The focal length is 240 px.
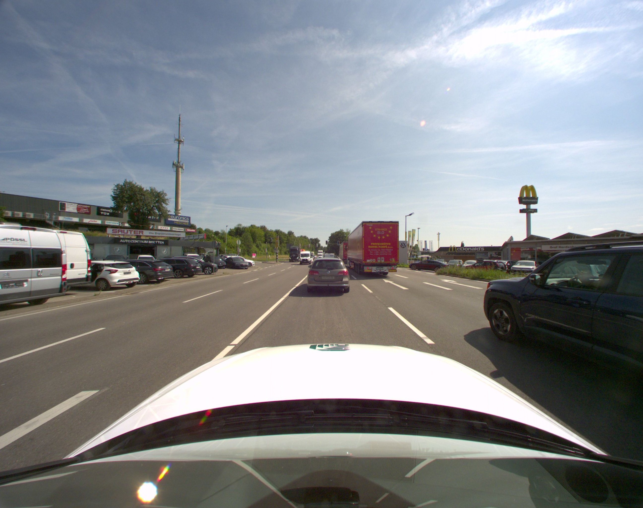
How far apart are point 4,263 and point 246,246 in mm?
73910

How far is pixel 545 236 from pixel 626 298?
31033mm

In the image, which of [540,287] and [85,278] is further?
[85,278]

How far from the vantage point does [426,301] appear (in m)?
7.78

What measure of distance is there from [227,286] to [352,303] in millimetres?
8164

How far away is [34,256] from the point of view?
25.8 feet

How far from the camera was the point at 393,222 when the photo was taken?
16.8 meters

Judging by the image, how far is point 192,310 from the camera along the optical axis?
7.12 m

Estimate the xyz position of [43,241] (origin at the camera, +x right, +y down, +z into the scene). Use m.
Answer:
(-9.59, -0.37, 8.17)

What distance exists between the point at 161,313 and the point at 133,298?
3891 millimetres

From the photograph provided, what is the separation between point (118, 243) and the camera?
85.8 feet

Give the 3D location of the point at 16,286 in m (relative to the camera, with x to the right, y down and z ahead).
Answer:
(-9.56, 1.04, 7.44)

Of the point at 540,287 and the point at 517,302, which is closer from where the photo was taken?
the point at 540,287

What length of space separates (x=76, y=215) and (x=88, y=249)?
6628cm

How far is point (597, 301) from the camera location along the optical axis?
2.73 meters

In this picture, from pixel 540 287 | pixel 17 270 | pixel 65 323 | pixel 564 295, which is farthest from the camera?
pixel 17 270

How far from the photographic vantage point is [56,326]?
18.8ft

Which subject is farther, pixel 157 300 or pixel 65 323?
pixel 157 300

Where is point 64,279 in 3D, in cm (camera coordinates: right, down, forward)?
(-949, 97, 873)

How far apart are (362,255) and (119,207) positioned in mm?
52330

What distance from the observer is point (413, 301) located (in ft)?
25.9

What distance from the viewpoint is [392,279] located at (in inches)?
606

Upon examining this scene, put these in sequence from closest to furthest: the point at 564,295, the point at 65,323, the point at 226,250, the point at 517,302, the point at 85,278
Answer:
the point at 564,295 → the point at 517,302 → the point at 65,323 → the point at 85,278 → the point at 226,250
